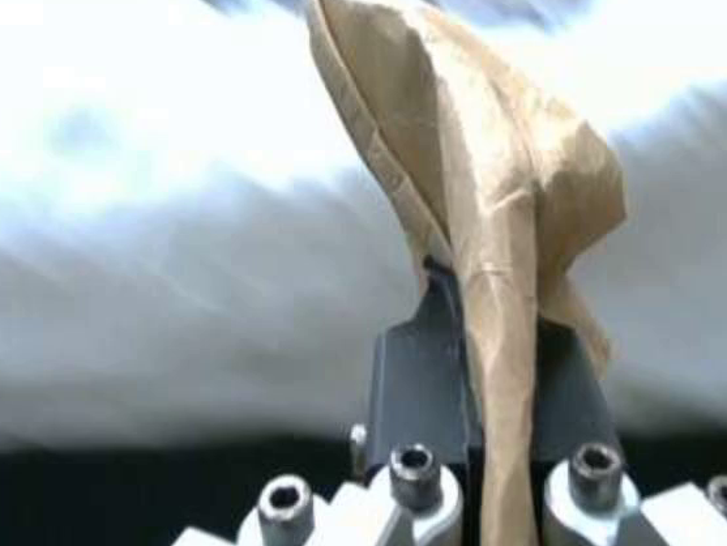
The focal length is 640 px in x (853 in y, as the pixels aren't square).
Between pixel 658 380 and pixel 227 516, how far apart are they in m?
0.343

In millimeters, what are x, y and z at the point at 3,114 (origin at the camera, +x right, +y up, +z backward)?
(-245, 81, -466)

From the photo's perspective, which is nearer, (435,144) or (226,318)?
(435,144)

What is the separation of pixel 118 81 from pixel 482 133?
41.4 centimetres

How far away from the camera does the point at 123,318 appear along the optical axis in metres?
0.440

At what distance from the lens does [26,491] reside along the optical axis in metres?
0.459

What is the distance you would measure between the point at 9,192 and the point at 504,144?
1.373ft

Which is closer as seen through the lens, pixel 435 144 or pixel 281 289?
pixel 435 144

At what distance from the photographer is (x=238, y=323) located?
1.458 ft

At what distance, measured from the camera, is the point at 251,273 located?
0.443 m

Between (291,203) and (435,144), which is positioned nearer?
(435,144)

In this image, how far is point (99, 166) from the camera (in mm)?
453

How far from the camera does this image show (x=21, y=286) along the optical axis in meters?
0.434

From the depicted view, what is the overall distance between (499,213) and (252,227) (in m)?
0.348

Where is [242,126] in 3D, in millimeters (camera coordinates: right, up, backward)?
(-84, 77, -465)

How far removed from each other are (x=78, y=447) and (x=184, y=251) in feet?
0.414

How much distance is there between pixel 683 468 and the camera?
19.36 inches

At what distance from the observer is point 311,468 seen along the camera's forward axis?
0.475m

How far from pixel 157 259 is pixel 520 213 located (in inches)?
14.56

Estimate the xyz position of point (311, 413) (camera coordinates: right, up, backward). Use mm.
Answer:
(-36, -75, -459)

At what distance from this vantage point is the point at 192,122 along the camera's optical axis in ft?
1.524
